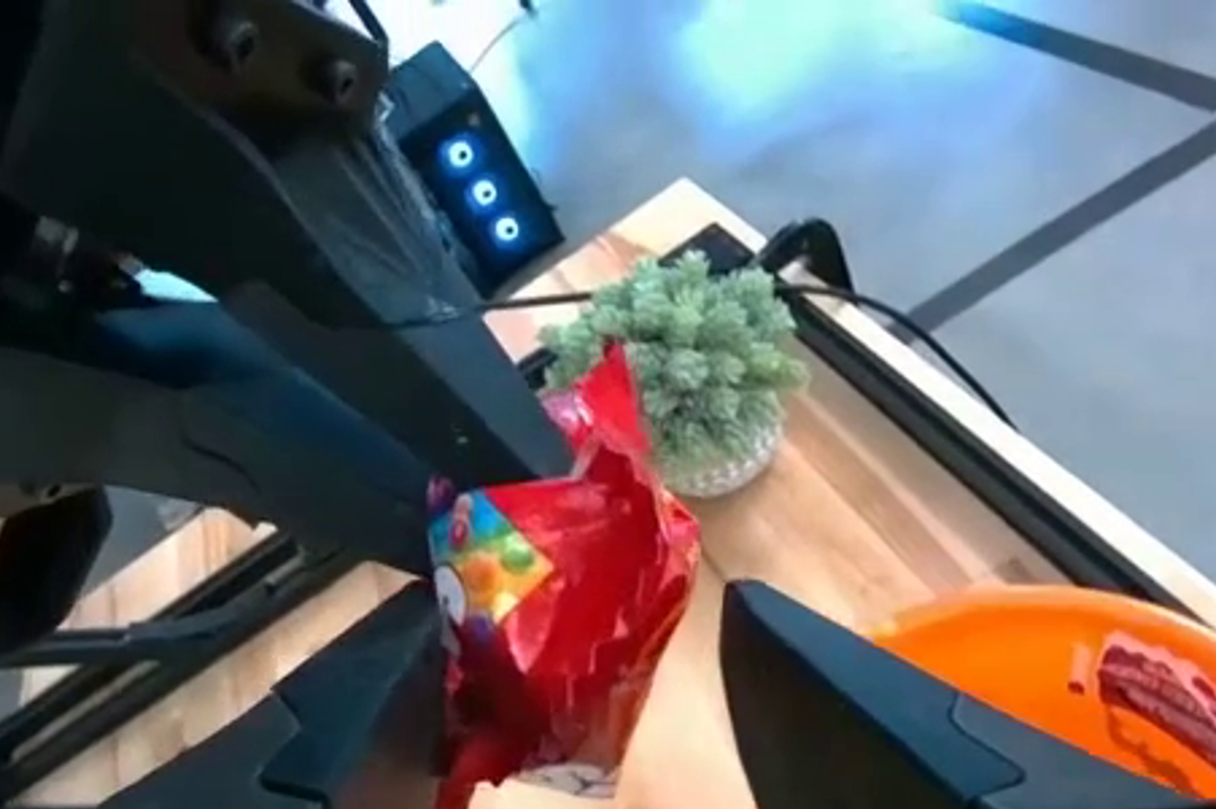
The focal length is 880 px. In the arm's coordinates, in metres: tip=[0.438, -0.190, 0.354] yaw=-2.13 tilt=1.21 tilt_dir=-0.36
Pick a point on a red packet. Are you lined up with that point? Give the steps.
Red packet: pixel (567, 554)
Spot straight below the gripper: (608, 627)
Offset right in the picture ≈ 0.004 m
Offset up in the picture ≈ -0.005 m, after correcting for the viewing angle (in raw pixels, the point is above the landing spot)
Picture right, in the arm's axes = (cos(yaw), sin(yaw)) = (cos(-2.13), sin(-2.13)) = (-0.531, -0.848)
Picture up, in the arm's axes = (-sin(yaw), cos(yaw)) = (0.848, -0.531)
Move = offset right * picture right + offset up * picture up = 0.004 * (-0.531, -0.848) + (-0.005) * (0.848, -0.531) = (-0.006, -0.001) m
Target = tip + move = (0.438, -0.190) + (-0.006, -0.001) = (0.432, -0.191) m
Distance to move = sqrt((-0.006)^2 + (-0.001)^2) = 0.006 m
Lined up (within 0.02 m)? 0.006 < 0.02, so yes
